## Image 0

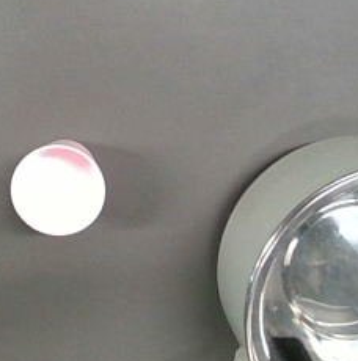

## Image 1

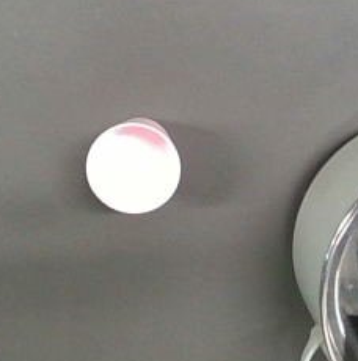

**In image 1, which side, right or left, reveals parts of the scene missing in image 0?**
left

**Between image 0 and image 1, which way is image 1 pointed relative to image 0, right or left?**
left

